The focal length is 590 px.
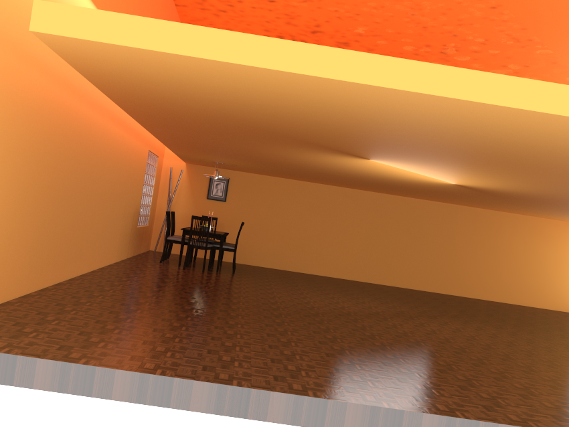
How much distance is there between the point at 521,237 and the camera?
37.7 ft

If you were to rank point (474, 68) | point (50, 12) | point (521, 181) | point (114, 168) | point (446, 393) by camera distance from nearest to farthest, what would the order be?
point (50, 12), point (446, 393), point (521, 181), point (114, 168), point (474, 68)

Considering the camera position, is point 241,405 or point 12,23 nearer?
point 241,405

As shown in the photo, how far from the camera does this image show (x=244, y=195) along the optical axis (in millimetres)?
11157

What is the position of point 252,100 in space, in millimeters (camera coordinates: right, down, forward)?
(-225, -785, 4115)

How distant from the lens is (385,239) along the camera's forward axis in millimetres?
11319

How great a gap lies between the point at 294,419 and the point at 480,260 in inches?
355

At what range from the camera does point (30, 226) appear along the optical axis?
15.4 feet

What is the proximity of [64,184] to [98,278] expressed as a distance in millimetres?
1355

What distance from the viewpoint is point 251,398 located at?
3.18 m

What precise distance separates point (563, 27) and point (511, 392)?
632cm

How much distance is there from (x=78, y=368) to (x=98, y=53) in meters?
1.77

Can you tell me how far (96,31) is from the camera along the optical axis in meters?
3.14

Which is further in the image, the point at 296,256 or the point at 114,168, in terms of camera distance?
the point at 296,256

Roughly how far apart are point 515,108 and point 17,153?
10.9 ft

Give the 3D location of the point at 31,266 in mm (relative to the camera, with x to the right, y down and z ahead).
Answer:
(-2099, 436, 4860)

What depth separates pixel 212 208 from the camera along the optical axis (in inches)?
438

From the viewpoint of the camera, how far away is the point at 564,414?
3688 millimetres

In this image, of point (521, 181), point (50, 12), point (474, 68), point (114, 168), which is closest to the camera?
point (50, 12)

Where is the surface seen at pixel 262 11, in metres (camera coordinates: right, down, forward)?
(-0.36, -3.24, 9.59)

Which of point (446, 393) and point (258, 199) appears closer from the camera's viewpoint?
point (446, 393)

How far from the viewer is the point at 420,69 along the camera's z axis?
128 inches

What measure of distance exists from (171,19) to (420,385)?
778cm
